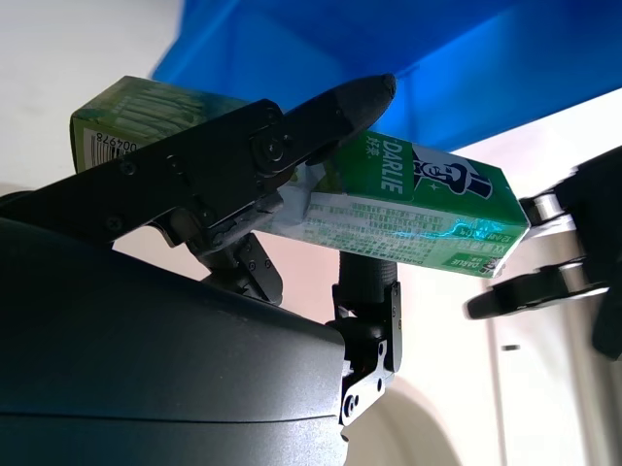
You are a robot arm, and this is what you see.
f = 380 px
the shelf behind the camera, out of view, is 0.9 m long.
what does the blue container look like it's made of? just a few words smooth blue plastic
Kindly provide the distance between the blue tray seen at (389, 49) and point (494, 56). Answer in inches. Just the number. 2.2
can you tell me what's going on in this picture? a black robot gripper is holding a green darlie box near a blue plastic container, with another dark gripper off to the right.
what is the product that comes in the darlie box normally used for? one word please brushing
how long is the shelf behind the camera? the shelf is 0.9 m long.
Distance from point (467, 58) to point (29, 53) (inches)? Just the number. 9.4
